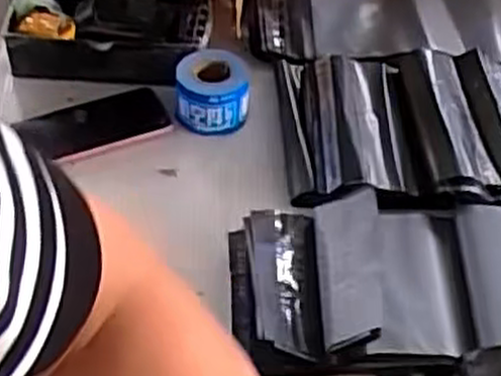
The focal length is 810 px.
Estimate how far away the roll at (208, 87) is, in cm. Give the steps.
Endpoints: (211, 49), (211, 135)
True span ≈ 9.1 cm
Apparent span = 135 - 49 = 86 px
Depth = focal length · true span / apparent span = 810 · 9.1 / 86 = 85.7 cm
